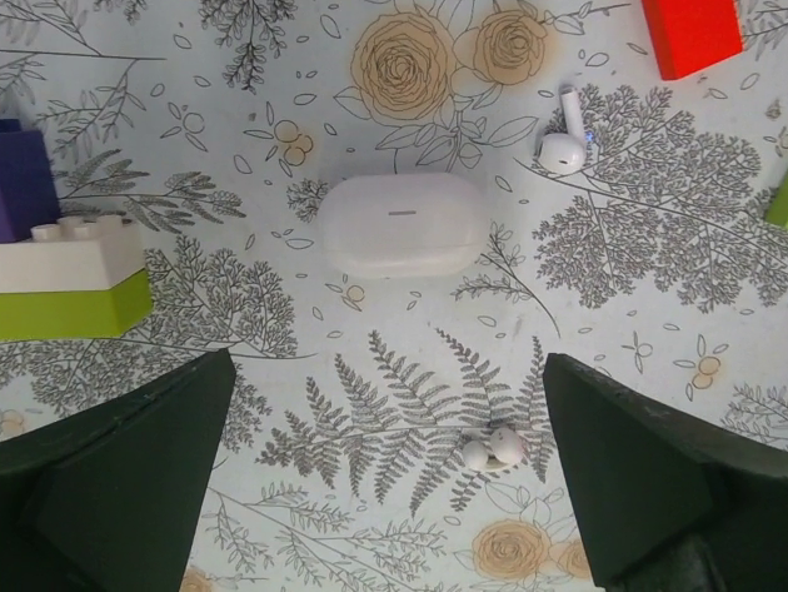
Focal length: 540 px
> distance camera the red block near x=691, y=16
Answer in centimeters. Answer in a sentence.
The red block near x=691, y=16 is at a depth of 18.6 centimeters.
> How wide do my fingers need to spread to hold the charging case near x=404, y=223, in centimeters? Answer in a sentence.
The real-world width of the charging case near x=404, y=223 is close to 3.9 centimeters.
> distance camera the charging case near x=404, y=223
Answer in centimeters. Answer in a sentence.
The distance from the camera to the charging case near x=404, y=223 is 20.0 centimeters.
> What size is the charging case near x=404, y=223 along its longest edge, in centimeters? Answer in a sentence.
End to end, the charging case near x=404, y=223 spans about 6.4 centimeters.
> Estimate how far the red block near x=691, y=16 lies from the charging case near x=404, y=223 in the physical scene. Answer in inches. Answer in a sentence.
A straight line from the charging case near x=404, y=223 to the red block near x=691, y=16 would be 4.9 inches long.
